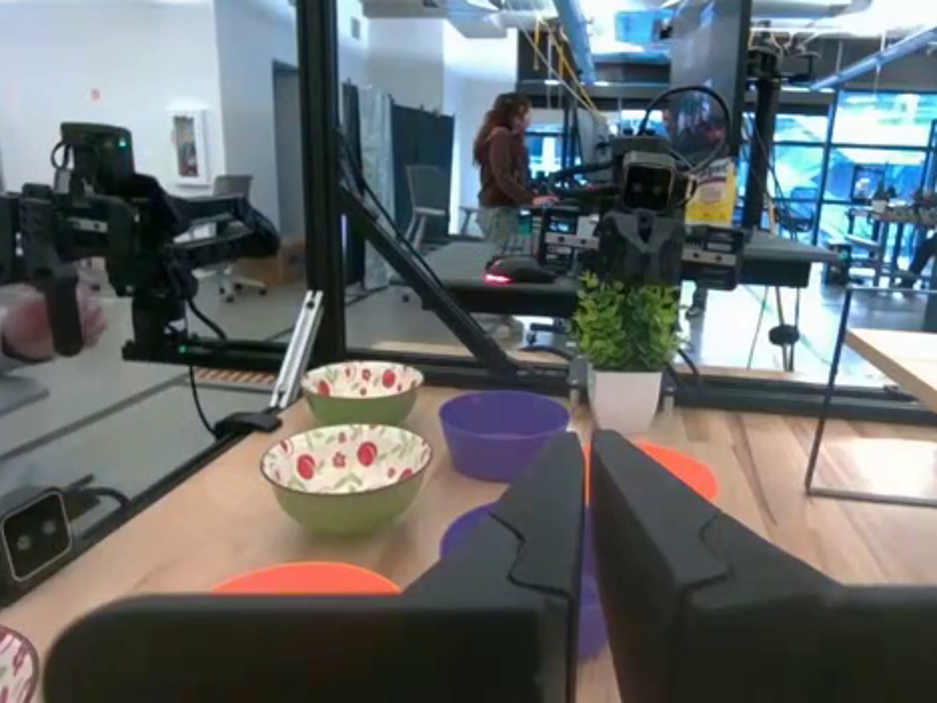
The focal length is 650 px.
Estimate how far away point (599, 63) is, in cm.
460.5
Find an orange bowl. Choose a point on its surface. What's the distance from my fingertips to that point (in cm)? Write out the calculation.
Where the fingertips would meet: pixel (591, 460), depth ≈ 10.9 cm
Orange bowl: pixel (295, 579), depth ≈ 34.3 cm
Ahead = object depth − fingertip depth = 34.3 − 10.9 = 23.4 cm
Right of the fingertips ≈ -13.4 cm
Down from the fingertips ≈ 10.3 cm
Total distance = √(ahead² + right² + down²) = √(23.4² + (-13.4)² + 10.3²) = 28.9 cm
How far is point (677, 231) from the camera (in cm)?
56.9
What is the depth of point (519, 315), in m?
1.142
